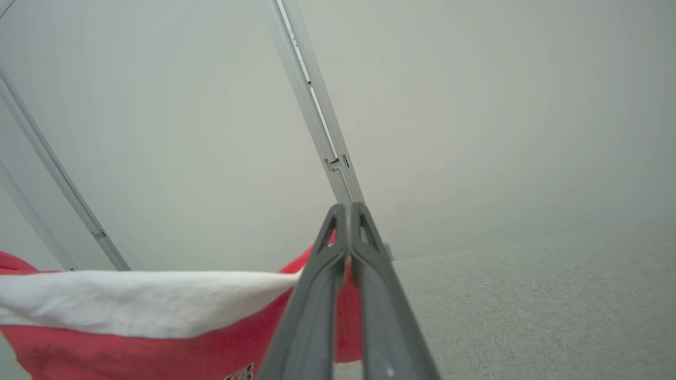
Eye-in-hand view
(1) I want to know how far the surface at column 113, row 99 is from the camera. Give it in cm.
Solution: 65.4 cm.
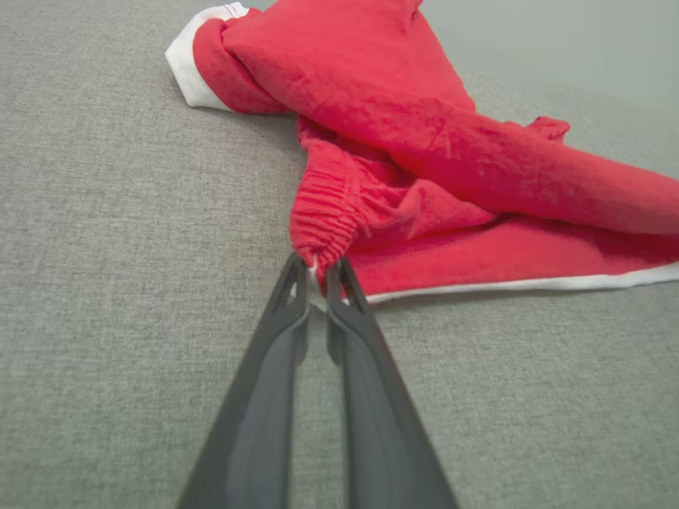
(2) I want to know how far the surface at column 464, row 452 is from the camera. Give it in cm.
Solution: 11.6 cm.
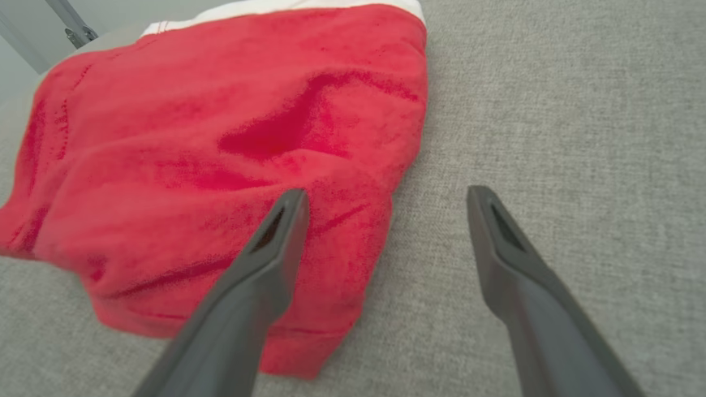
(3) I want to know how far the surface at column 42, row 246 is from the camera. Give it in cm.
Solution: 11.5 cm.
